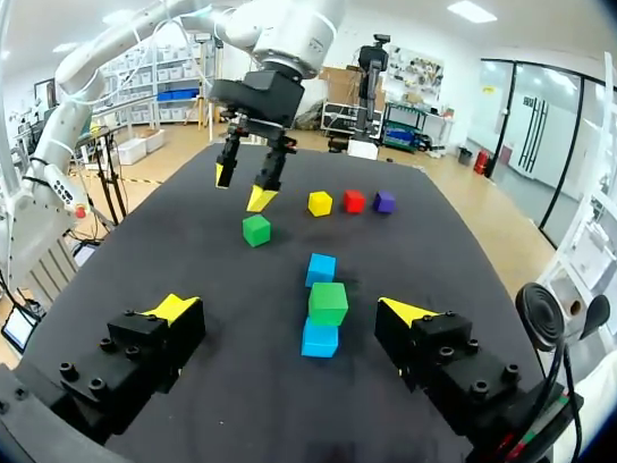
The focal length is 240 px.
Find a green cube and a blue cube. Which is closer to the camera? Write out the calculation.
Green cube: pixel (328, 305), depth ≈ 19.4 cm
Blue cube: pixel (320, 271), depth ≈ 26.8 cm
Depths: 19.4 < 26.8
Closer to the camera: green cube
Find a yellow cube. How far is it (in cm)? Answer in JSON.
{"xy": [320, 200], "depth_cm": 40.9}
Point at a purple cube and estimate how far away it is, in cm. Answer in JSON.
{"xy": [383, 205], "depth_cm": 44.3}
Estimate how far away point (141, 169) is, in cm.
228.5
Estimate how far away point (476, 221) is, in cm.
200.5
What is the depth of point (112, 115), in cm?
98.7
